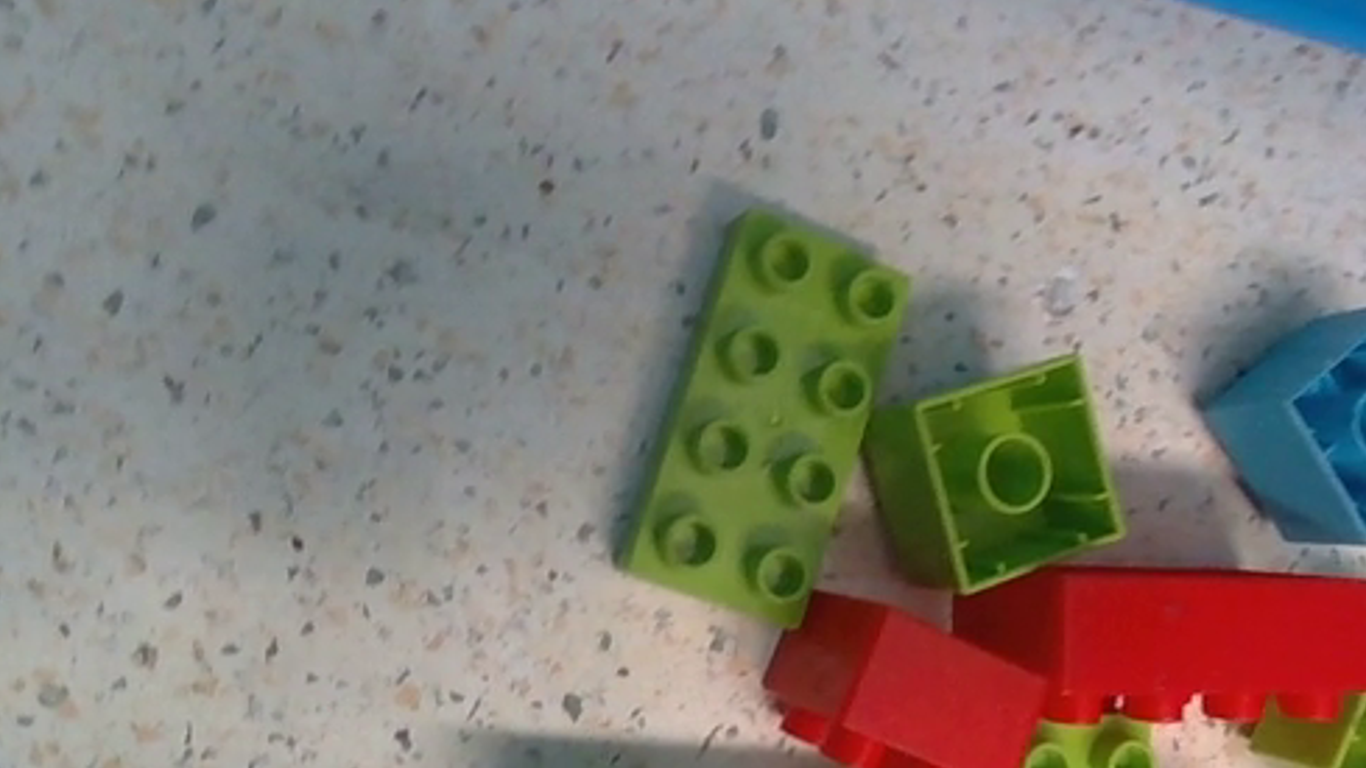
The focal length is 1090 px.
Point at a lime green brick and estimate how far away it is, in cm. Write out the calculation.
Pixel: (766, 414)
Edge pixels: (704, 598), (832, 232)
Size in the image = sqrt((832 - 704)**2 + (598 - 232)**2) = 388 px
Real size ~ 6.4 cm
Distance = focal length * real size / size in the image = 1090 * 6.4 / 388 = 18.0 cm
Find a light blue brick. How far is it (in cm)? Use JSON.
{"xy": [1350, 423], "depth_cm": 19.1}
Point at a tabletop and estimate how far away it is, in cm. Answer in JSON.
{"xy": [141, 400], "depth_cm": 16.4}
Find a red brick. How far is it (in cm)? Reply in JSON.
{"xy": [1174, 638], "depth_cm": 17.1}
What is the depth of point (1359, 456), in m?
0.193
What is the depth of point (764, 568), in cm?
17.3
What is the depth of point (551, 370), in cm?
17.9
